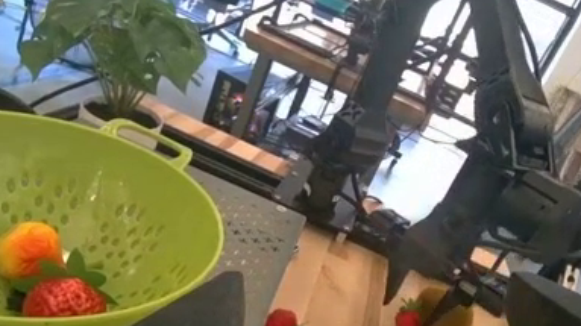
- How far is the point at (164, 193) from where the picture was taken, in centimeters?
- roughly 27.4cm
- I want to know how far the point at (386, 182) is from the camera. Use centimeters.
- roughly 313.3cm
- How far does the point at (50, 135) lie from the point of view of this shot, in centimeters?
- roughly 27.3cm
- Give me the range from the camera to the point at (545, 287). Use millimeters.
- roughly 90mm
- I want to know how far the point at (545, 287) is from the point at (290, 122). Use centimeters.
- roughly 283.3cm
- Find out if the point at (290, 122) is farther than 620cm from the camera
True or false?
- false
